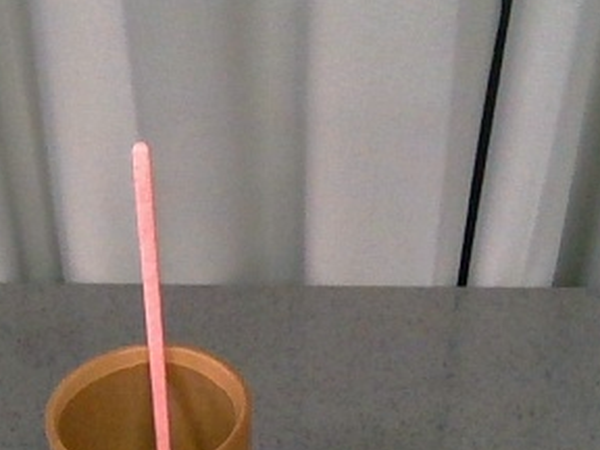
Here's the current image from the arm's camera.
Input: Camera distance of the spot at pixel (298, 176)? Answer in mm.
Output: Roughly 640 mm.
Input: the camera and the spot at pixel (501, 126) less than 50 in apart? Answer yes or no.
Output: Yes.
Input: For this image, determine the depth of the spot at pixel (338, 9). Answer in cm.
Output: Roughly 55.1 cm.
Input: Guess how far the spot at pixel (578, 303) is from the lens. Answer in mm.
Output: Roughly 641 mm.
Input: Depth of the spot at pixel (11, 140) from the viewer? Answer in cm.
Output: Roughly 62.1 cm.
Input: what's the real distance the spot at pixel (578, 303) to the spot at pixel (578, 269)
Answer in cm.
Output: Roughly 5.9 cm.
